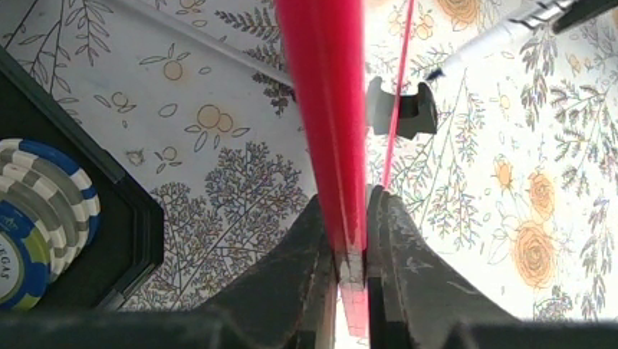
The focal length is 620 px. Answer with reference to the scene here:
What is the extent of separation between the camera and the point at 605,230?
16.69 inches

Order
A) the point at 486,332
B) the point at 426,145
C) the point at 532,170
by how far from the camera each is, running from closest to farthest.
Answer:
the point at 486,332 → the point at 426,145 → the point at 532,170

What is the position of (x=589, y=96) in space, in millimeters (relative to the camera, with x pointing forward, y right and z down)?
(446, 213, -58)

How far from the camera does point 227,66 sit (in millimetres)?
276

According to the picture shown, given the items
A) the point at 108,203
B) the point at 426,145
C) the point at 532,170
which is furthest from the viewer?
the point at 532,170

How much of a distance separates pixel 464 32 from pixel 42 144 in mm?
274

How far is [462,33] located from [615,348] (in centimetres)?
36.4

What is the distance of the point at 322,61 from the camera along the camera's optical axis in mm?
60

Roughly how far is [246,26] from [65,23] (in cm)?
7.7

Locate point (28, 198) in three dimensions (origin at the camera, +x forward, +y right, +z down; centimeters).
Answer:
(16.7, -7.2, 0.6)

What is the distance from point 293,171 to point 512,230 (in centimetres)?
15.7

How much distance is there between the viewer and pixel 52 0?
9.44 inches

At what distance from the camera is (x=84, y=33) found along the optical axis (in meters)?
0.24

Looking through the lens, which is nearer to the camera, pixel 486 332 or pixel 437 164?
pixel 486 332

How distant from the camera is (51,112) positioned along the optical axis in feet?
0.59

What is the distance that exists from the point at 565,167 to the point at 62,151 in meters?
0.34

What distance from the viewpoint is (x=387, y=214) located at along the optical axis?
0.401 feet

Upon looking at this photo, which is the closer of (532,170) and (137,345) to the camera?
(137,345)

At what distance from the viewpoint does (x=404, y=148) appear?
329 mm

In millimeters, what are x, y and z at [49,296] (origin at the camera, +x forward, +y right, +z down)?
(178, -70, 33)

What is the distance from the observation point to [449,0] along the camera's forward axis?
372 mm

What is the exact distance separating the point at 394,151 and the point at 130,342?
0.29 m
